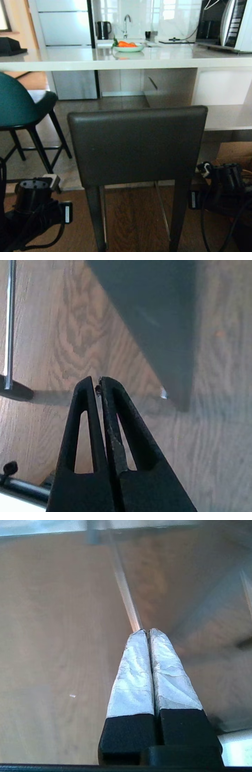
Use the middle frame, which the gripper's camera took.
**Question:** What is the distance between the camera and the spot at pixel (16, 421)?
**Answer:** Somewhere near 622 millimeters.

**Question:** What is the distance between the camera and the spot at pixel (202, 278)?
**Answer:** Somewhere near 562 millimeters.

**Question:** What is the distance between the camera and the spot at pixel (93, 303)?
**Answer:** Somewhere near 603 millimeters.

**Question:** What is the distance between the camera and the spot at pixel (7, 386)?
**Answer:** Somewhere near 513 millimeters.

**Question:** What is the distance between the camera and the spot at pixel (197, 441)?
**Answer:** Somewhere near 519 millimeters.

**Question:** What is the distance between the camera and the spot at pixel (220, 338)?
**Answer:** Somewhere near 536 millimeters.

